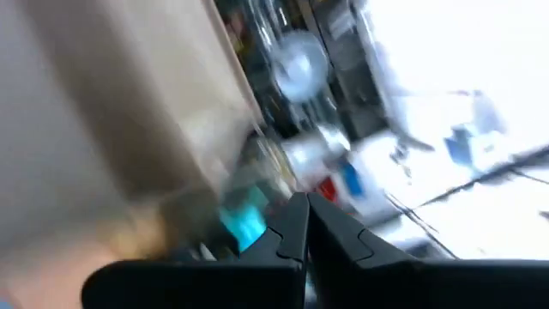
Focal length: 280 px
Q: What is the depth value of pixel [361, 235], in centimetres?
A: ~7 centimetres
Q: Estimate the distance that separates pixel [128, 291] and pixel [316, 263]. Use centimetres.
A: ~6 centimetres
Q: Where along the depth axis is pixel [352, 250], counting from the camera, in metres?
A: ~0.06 metres
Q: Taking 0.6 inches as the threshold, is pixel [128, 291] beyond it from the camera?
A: yes
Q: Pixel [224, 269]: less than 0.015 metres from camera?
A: no
